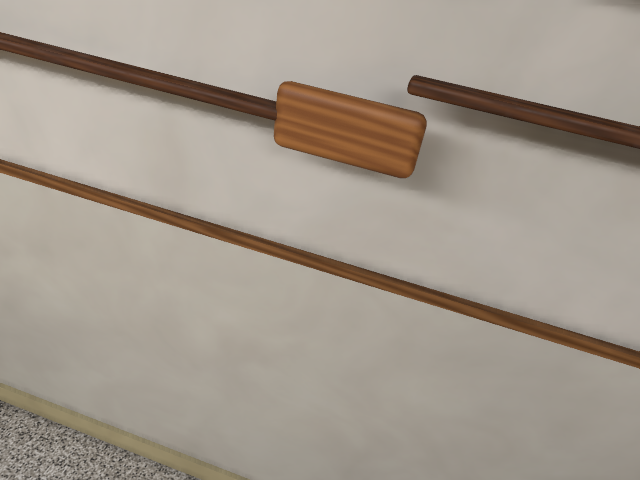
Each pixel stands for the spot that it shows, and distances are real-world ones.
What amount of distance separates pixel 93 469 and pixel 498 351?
1829mm

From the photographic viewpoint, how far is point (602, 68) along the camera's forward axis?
796mm

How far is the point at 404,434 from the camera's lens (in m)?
1.596

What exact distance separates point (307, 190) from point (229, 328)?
667 mm

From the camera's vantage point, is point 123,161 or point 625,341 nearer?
point 625,341

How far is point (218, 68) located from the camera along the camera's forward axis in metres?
0.997

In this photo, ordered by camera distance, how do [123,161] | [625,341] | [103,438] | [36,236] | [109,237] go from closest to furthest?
[625,341] < [123,161] < [109,237] < [36,236] < [103,438]

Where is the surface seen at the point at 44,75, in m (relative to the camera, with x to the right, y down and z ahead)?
(-0.641, -0.383, 1.136)

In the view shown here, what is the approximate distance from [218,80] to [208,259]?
0.575m

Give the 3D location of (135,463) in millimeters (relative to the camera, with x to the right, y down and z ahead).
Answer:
(-822, 996, 2177)

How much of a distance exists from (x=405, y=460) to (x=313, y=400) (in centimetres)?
38.2

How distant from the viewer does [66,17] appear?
3.399 feet

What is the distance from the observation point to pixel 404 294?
1149 mm

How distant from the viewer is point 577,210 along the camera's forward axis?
937 millimetres

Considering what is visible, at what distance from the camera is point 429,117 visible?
3.031 ft

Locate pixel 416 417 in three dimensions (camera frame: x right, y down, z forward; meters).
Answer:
(0.303, 0.556, 1.531)

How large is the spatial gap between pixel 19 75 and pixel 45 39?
140 mm

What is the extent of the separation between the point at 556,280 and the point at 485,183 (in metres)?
0.272

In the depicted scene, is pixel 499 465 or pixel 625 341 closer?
pixel 625 341

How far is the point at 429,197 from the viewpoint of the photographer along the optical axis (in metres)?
1.015

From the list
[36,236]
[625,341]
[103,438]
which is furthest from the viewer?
[103,438]

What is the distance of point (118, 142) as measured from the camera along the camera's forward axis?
1.180 m
